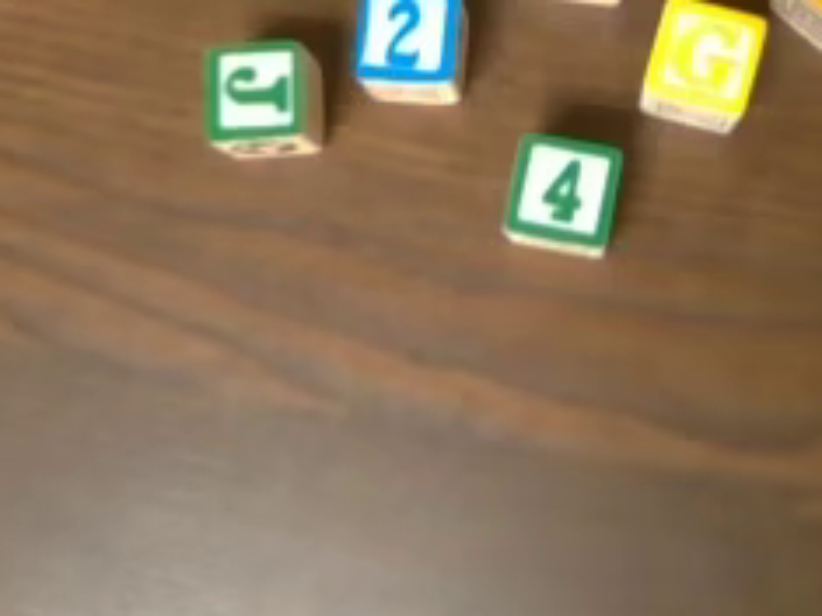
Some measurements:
Question: Would you say the green block seen at column 568, row 169 is wider than 3 inches? (Y/N)
Answer: N.

Question: How far away from the viewer does the green block seen at column 568, row 169 sit?
Answer: About 13 inches.

